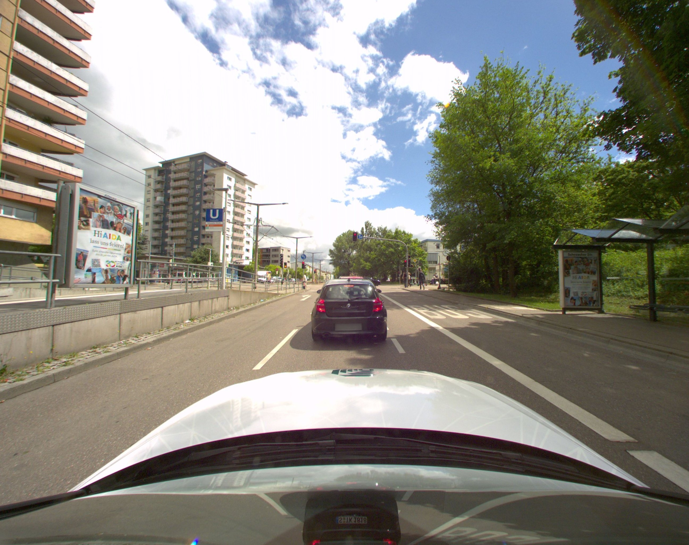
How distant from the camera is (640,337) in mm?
5447

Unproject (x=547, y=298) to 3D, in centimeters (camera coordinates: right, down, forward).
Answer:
(1096, 152, 1423)

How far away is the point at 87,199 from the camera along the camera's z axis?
189 inches

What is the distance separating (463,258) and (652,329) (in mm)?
15088

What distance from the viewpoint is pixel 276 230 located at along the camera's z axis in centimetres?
3088

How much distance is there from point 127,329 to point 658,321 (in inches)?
540

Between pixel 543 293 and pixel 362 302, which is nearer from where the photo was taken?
pixel 362 302

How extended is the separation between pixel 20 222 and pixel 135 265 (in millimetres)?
26500

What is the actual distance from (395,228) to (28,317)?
231 ft

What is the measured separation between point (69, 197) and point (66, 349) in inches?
104

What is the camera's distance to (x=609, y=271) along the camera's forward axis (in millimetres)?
13861

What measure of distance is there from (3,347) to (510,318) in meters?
11.4

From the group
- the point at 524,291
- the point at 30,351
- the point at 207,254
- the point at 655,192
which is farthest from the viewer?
the point at 207,254

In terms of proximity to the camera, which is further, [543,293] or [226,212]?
[543,293]

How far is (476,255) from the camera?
22045mm

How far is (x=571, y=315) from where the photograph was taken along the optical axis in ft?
27.7

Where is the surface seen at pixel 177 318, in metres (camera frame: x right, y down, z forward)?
(-4.83, 1.31, 7.23)

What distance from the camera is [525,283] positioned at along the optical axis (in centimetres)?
1914

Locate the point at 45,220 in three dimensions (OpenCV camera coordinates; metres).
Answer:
(-26.48, -4.34, 22.43)

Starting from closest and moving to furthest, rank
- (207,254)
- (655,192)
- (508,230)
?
(655,192), (508,230), (207,254)

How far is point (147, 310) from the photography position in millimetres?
6215

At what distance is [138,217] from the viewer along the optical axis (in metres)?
6.06
